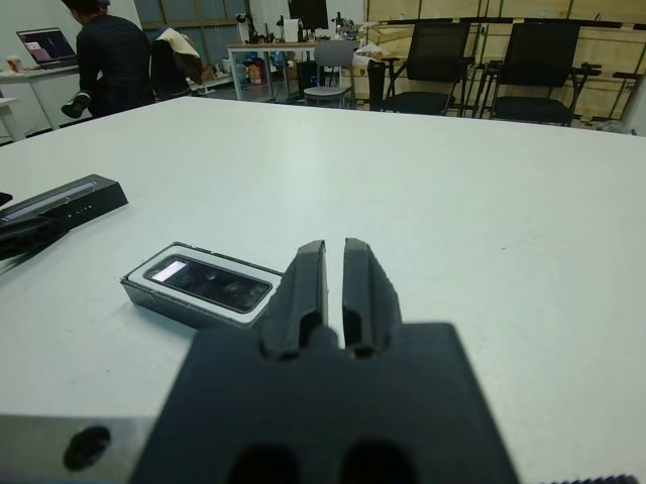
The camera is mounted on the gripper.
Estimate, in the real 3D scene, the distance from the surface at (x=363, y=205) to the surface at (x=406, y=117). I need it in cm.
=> 35.8
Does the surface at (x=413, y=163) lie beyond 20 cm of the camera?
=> yes
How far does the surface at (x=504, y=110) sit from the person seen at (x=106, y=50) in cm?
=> 271.1
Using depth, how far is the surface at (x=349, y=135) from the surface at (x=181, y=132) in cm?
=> 32.4
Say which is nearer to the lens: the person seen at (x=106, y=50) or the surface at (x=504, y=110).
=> person seen at (x=106, y=50)
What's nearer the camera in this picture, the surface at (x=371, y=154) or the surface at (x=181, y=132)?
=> surface at (x=371, y=154)
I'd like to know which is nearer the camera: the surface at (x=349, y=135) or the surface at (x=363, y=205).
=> surface at (x=363, y=205)
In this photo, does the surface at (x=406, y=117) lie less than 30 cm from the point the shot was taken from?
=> no
